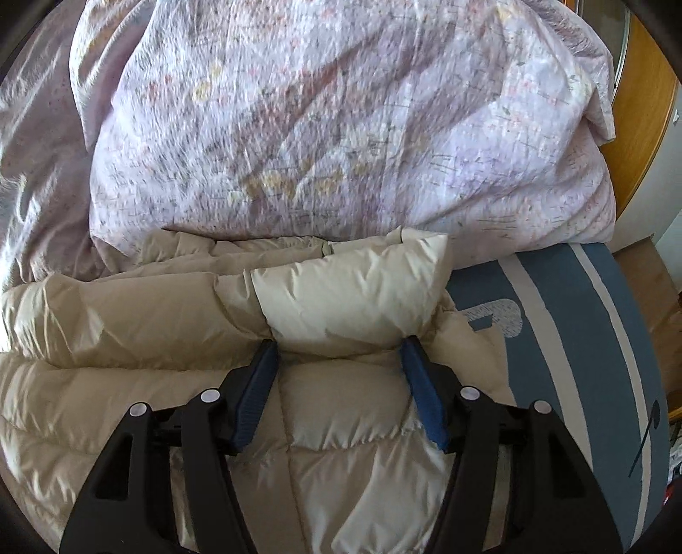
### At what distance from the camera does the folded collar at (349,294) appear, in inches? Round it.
4 inches

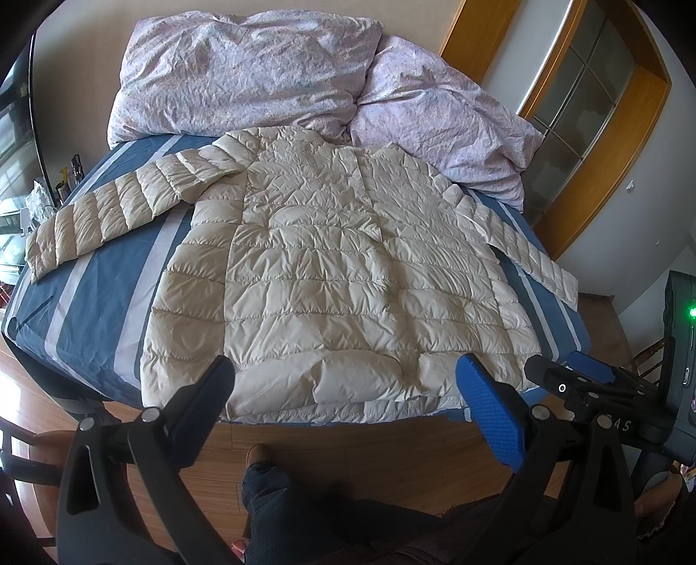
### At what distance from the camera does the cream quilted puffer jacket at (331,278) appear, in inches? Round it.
12 inches

